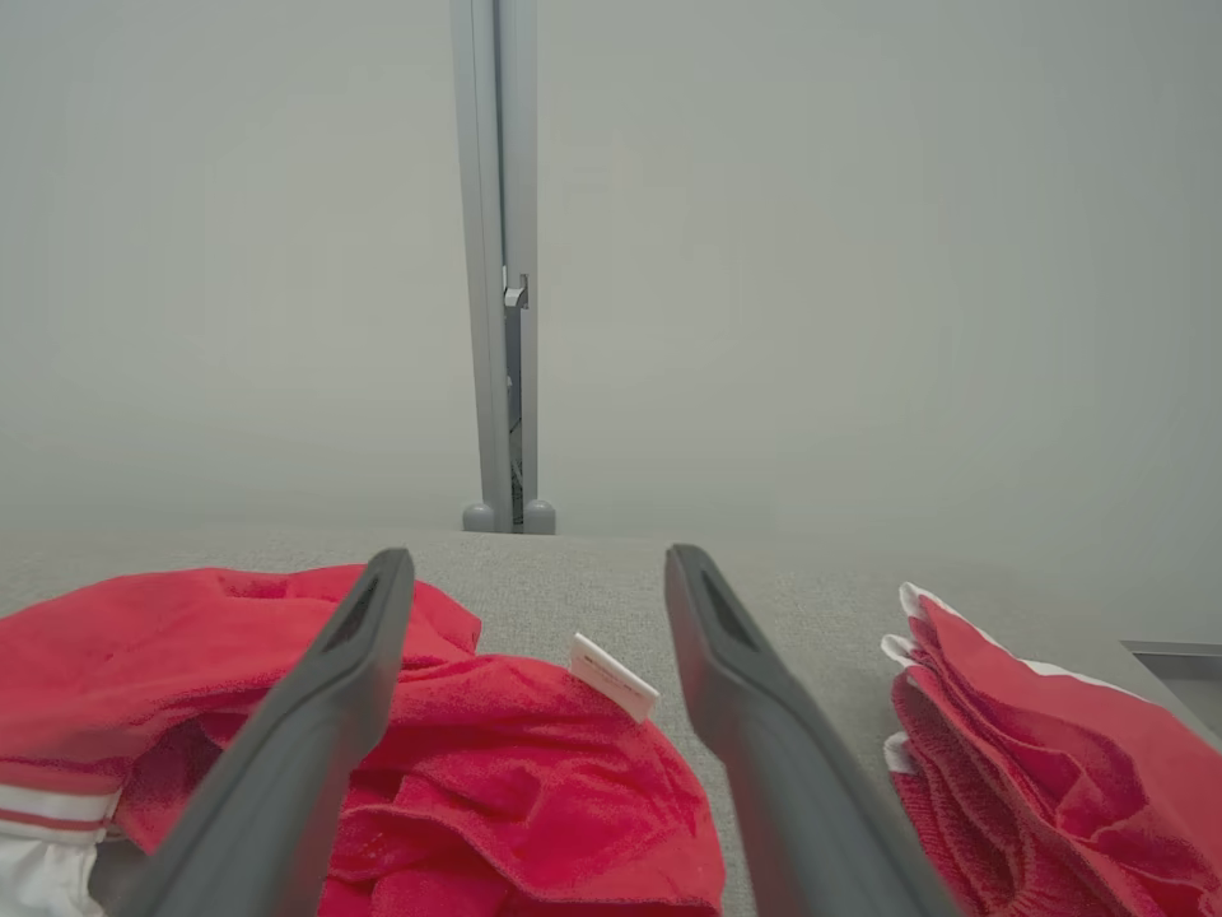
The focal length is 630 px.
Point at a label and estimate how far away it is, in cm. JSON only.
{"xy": [596, 666], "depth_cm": 16.5}
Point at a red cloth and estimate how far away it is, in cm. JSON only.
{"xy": [1082, 810], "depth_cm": 16.9}
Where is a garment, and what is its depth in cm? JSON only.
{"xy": [41, 734], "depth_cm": 18.6}
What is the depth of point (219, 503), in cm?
79.0
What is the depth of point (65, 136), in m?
0.60
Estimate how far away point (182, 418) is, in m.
0.74
